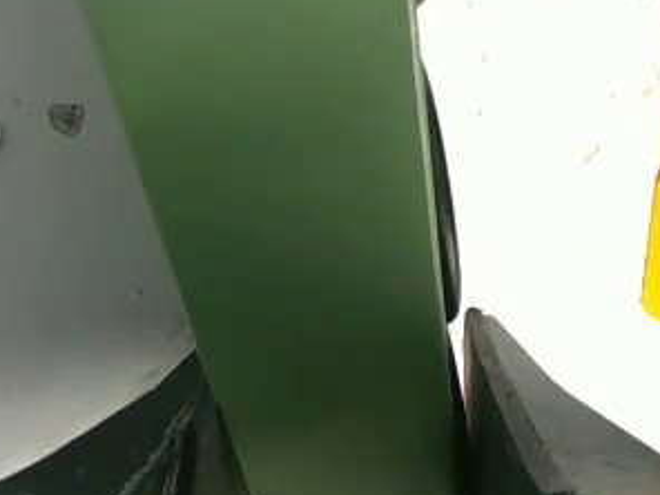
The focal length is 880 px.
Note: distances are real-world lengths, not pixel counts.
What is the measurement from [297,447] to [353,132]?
0.047m

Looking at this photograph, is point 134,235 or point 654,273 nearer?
point 134,235

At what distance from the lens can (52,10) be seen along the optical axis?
0.112 m

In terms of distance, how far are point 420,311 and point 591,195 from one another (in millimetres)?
159

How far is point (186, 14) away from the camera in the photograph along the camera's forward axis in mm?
82

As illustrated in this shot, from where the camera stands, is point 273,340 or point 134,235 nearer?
point 273,340

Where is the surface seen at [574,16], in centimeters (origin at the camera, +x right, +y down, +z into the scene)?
(5.9, -5.6, 20.7)

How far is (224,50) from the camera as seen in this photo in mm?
84

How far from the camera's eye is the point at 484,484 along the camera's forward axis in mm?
116

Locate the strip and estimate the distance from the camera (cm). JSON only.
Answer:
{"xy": [279, 134], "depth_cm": 8.9}

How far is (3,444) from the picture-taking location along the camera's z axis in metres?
0.130

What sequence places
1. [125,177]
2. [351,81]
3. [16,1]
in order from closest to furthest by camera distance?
[351,81]
[16,1]
[125,177]

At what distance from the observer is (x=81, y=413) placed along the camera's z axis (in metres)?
0.139

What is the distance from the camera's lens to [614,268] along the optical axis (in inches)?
10.94

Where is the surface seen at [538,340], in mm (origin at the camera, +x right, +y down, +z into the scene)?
(61, 27, 254)

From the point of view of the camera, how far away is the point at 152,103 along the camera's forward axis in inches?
3.45

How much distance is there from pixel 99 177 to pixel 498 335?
6.3cm

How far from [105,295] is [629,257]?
20.0cm
